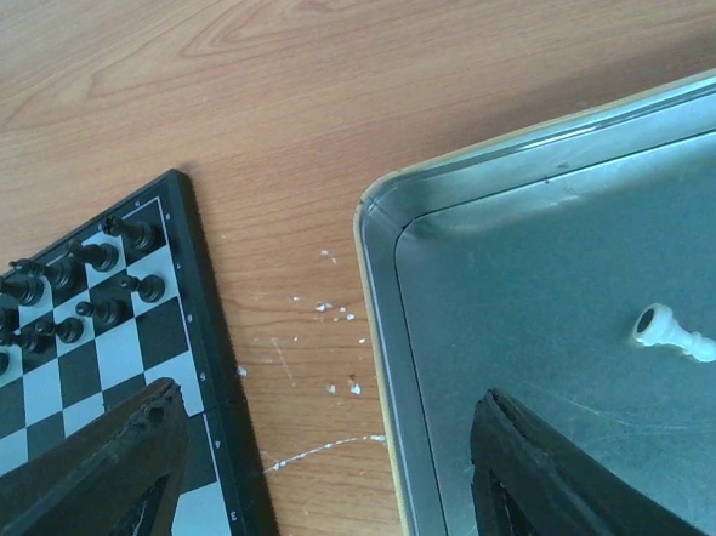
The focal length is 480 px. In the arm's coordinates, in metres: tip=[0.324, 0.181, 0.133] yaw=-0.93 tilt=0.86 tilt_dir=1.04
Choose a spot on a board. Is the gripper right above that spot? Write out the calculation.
Board: pixel (51, 391)
Going straight down, the gripper lands at: (453, 394)
Error right in the image ≈ -0.231 m
Error up in the image ≈ 0.000 m
Image right, in the arm's axes = (cos(yaw), sin(yaw)) = (cos(-0.93), sin(-0.93)) = (0.598, -0.802)
Image up, in the arm's axes = (-sin(yaw), cos(yaw)) = (0.802, 0.598)
Move = error right × image right + error up × image up = -0.231 × (0.598, -0.802) + 0.000 × (0.802, 0.598) = (-0.138, 0.185) m
New position = tip + move = (0.324, 0.181) + (-0.138, 0.185) = (0.186, 0.366) m
Distance to move = √((-0.138)² + 0.185²) = 0.231 m
Lined up (within 0.02 m)? 0.231 ≥ 0.02, so no
